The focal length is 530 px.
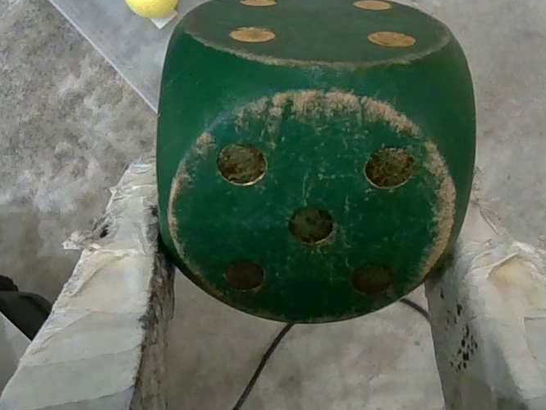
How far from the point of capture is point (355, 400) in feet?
2.04

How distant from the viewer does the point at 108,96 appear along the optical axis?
0.65 m

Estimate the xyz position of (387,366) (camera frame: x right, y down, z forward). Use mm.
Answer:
(132, 190, 625)

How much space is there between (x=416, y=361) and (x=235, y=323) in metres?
0.22

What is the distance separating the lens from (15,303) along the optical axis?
0.40 metres

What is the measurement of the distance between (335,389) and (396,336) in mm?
95

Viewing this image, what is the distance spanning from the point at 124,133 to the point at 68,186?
9.6cm

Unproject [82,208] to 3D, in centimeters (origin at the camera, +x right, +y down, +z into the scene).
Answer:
(-24.0, 0.4, 63.9)

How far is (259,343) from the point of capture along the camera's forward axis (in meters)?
0.62

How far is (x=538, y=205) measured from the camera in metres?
0.65

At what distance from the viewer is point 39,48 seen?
657mm

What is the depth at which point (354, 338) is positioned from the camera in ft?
2.05

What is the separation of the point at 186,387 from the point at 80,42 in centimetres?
45.2

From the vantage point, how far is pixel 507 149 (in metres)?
0.65
